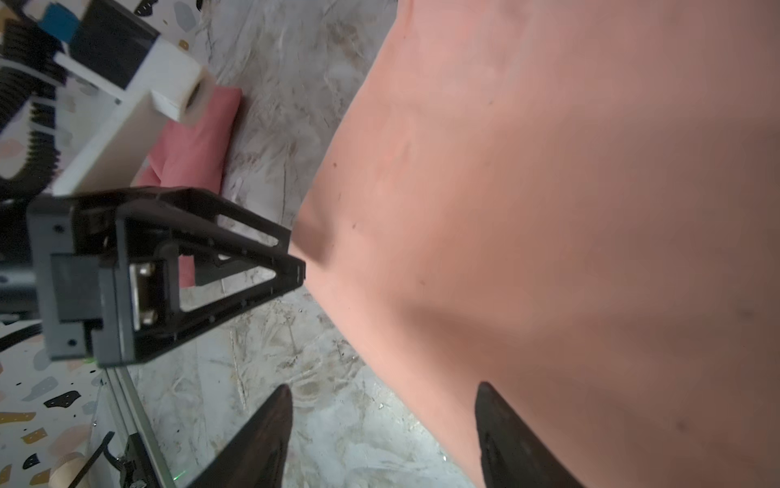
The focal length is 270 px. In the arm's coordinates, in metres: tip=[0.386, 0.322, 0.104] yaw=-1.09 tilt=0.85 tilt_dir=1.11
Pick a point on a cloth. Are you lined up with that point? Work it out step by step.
Cloth: pixel (537, 231)
Spot straight below the gripper: (435, 367)
Error right in the image ≈ 0.048 m
Error up in the image ≈ 0.058 m
Image right, in the arm's axes = (cos(yaw), sin(yaw)) = (cos(-1.09), sin(-1.09)) = (0.462, -0.887)
Image up, in the arm's axes = (-sin(yaw), cos(yaw)) = (0.887, 0.462)
Move = error right · image right + error up · image up = 0.048 · (0.462, -0.887) + 0.058 · (0.887, 0.462) = (0.074, -0.016) m
Target = tip + move = (0.386, 0.322) + (0.074, -0.016) = (0.460, 0.306) m
Distance to move = √(0.074² + (-0.016)²) = 0.076 m
Lined up (within 0.02 m)? 0.076 ≥ 0.02, so no
